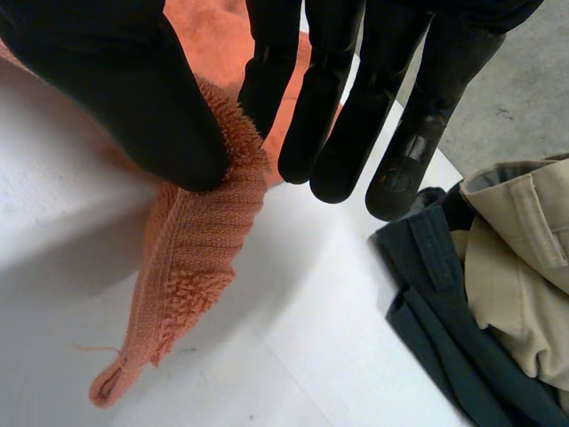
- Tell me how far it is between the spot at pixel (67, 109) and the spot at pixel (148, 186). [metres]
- It comes to 0.057 metres.
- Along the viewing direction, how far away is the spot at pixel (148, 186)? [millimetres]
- The camera is 186 millimetres from the spot at pixel (148, 186).
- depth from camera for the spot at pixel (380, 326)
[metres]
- About 0.241 metres from the camera.
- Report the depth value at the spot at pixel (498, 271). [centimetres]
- Maybe 22.4 centimetres.
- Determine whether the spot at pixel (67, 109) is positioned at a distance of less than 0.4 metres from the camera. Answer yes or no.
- Yes
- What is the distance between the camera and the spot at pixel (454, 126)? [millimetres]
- Roughly 587 millimetres from the viewpoint.
